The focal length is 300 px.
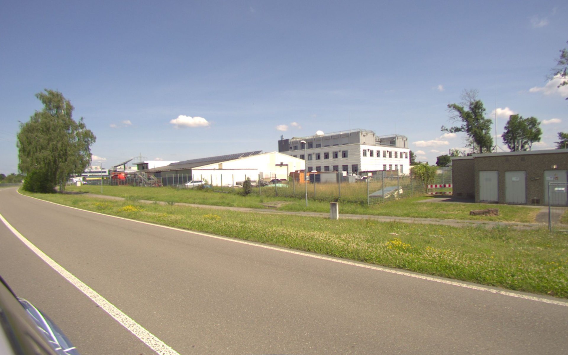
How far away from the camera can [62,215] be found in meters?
14.7

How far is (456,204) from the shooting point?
64.7ft

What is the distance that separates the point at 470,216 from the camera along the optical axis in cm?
1614

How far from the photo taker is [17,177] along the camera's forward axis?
239 ft

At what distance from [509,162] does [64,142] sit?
5226 centimetres

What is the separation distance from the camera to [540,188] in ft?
59.1

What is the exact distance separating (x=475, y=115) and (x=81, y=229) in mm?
71540

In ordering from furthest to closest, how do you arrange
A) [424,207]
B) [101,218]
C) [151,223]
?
[424,207] > [101,218] > [151,223]

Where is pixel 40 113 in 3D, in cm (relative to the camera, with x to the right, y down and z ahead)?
(-3562, -912, 4392)

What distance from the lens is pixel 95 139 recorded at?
49025mm

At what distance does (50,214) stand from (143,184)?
44249mm

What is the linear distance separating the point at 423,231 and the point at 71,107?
182 feet

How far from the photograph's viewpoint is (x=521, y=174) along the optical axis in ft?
61.3

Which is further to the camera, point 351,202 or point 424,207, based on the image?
point 351,202

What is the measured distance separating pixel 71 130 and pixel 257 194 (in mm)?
38069

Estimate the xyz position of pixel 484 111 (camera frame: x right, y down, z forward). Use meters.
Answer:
(42.32, -13.19, 61.12)

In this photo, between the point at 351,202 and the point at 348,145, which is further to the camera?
the point at 348,145

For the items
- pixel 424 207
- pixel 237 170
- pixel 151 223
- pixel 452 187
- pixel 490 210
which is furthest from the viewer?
pixel 237 170

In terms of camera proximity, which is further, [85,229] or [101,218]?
[101,218]

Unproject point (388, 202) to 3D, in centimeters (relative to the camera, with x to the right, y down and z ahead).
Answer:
(843, 195, 2287)

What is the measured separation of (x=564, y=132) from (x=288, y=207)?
64.8m

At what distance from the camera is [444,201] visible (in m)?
22.1

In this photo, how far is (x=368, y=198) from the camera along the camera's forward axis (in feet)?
69.6
